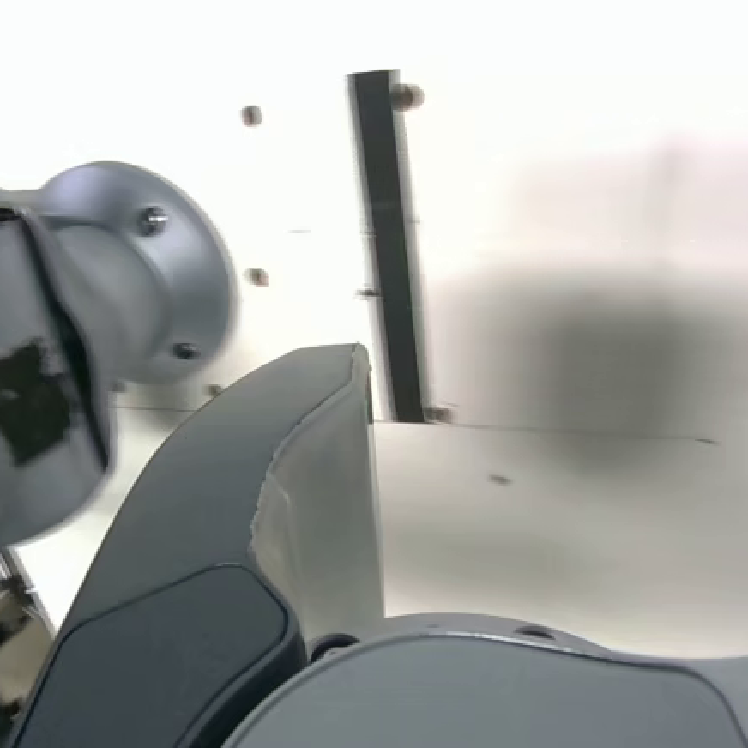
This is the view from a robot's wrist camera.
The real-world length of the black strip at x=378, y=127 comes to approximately 14.8 centimetres.
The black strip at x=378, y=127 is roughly 1.8 centimetres across.
